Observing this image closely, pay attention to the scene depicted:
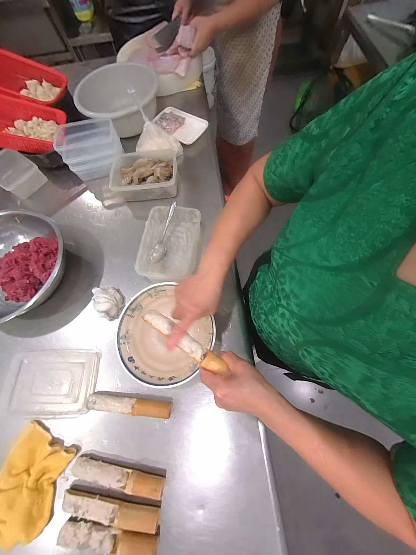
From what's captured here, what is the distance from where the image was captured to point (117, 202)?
0.66 meters

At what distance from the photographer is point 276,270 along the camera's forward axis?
27.9cm

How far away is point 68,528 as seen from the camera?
371mm

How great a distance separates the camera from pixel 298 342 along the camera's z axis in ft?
0.83

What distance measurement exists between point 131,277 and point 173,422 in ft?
1.27

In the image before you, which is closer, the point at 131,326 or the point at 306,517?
the point at 131,326

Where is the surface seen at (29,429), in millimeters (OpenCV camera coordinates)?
(-412, 350, 436)

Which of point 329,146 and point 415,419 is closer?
point 415,419

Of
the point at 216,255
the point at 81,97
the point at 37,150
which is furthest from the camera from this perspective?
the point at 81,97

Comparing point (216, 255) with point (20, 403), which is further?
point (20, 403)

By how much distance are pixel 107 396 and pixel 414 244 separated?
581mm

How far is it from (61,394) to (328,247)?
0.65 meters

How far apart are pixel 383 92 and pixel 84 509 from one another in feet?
2.52

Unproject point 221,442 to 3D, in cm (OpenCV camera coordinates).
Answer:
(2.9, 36.5, 41.6)

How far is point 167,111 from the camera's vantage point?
74.0cm

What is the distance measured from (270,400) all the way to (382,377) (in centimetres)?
14.6

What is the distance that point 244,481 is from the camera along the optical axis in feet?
1.31

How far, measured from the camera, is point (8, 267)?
0.56 meters

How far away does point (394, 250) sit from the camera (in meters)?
0.16

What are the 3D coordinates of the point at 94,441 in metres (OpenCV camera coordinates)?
(-0.263, 0.378, 0.436)

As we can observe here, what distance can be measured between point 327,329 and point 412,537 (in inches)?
10.19

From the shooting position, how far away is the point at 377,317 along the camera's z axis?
0.18 metres

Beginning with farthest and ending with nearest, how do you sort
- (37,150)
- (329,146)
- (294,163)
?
(37,150) > (294,163) > (329,146)
